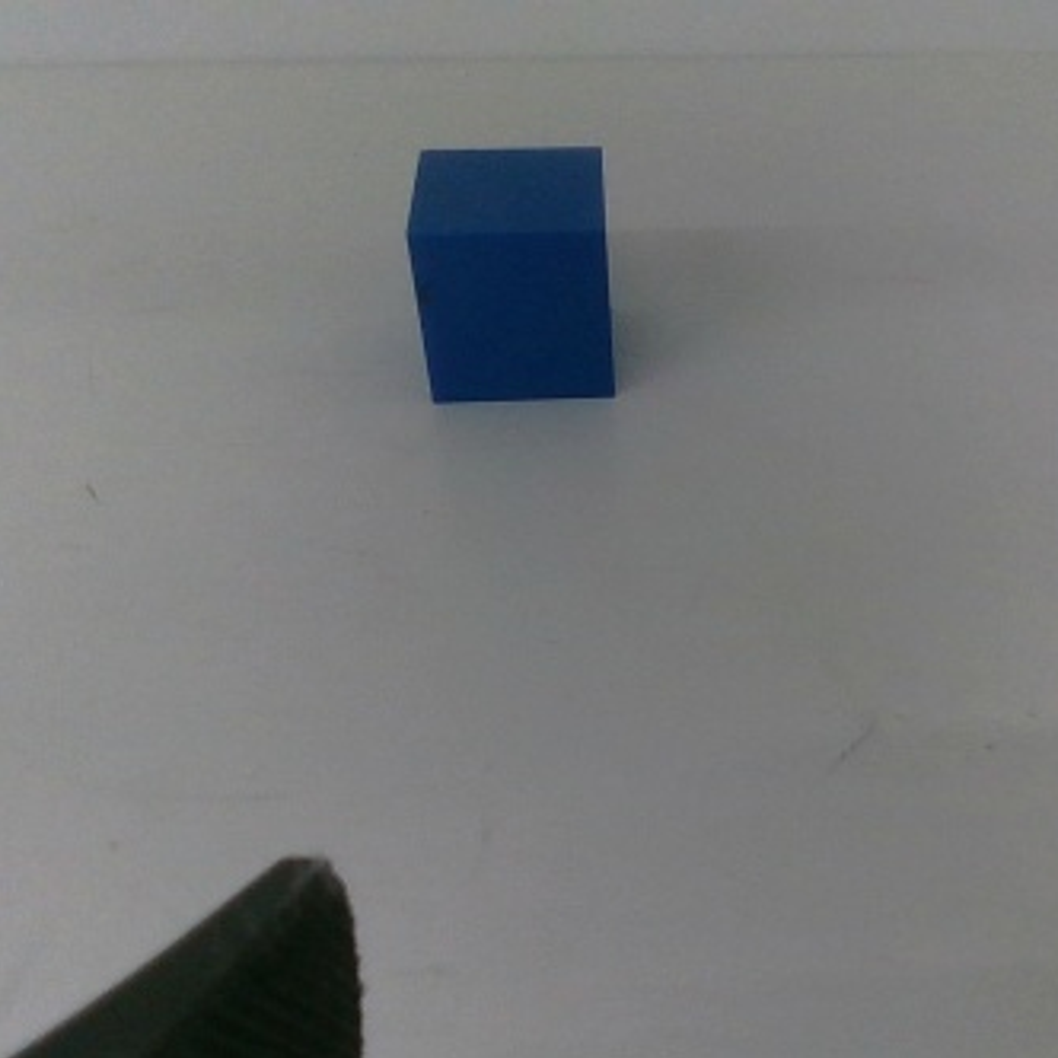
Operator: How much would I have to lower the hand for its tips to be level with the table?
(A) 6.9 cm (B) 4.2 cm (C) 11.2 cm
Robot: C
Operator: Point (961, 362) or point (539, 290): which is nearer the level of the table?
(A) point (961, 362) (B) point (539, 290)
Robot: A
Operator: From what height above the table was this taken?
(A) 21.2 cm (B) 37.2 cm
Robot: A
